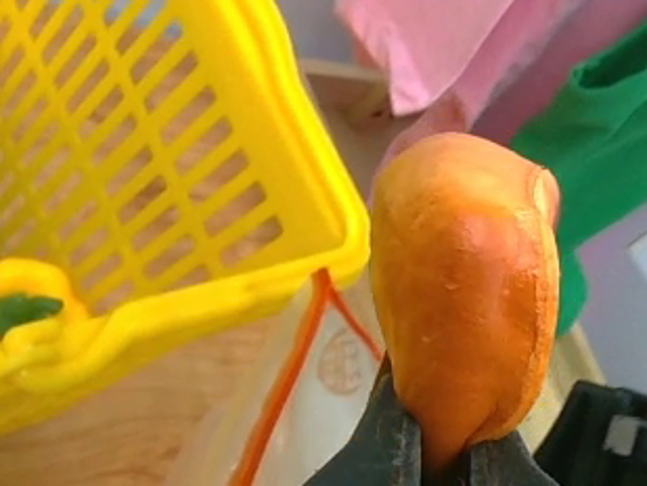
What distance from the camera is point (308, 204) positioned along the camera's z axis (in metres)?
0.333

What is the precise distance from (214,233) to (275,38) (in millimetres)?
90

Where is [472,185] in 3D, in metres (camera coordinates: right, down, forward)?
(0.019, -0.007, 0.106)

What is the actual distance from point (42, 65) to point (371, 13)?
0.180 meters

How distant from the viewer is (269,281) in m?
0.284

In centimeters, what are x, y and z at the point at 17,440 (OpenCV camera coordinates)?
(-16.1, 10.6, 45.7)

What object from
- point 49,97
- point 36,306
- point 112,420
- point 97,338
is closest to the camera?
point 97,338

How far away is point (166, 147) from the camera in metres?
0.382

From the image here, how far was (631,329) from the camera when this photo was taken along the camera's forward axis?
0.735m

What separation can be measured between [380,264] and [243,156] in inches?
9.99

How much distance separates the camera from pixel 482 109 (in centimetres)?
49.2

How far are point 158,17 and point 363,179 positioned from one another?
326mm

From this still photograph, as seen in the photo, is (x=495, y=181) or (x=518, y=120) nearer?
(x=495, y=181)

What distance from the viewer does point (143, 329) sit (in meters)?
0.247

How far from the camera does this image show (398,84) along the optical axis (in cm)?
45.5

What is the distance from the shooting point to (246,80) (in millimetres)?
347

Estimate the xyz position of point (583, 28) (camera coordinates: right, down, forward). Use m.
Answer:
(0.148, -0.123, 0.460)

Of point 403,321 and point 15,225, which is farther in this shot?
point 15,225

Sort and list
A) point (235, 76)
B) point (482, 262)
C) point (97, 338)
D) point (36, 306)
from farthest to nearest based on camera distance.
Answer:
point (36, 306)
point (235, 76)
point (97, 338)
point (482, 262)

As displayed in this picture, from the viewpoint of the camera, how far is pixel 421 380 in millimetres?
109

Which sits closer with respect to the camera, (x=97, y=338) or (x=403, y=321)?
(x=403, y=321)

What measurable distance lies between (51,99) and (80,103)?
14 millimetres

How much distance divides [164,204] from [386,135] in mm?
382
